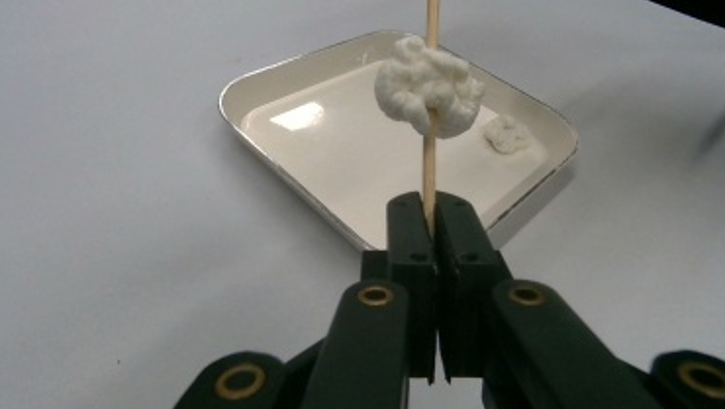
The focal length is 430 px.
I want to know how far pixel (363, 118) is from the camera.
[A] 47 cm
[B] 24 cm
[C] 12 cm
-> B
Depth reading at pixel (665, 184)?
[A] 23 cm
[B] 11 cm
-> A
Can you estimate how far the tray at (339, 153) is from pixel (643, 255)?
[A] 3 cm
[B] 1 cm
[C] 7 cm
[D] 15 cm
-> D
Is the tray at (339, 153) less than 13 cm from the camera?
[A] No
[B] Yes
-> A
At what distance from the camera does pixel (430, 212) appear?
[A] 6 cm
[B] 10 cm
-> B
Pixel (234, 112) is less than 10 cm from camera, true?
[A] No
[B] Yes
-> A
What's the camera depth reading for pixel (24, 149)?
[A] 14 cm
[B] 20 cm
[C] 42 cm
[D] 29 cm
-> B
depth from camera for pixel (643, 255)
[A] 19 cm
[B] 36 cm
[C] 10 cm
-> A
